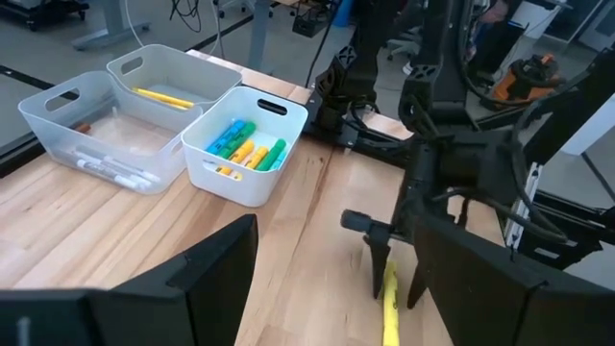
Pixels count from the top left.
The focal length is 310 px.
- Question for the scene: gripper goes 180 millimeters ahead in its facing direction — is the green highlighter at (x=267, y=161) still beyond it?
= yep
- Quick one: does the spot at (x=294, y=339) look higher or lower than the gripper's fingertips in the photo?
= lower
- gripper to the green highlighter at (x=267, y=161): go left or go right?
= left
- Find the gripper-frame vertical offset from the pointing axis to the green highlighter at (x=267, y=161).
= down by 97 millimeters
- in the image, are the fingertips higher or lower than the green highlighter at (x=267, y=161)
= lower
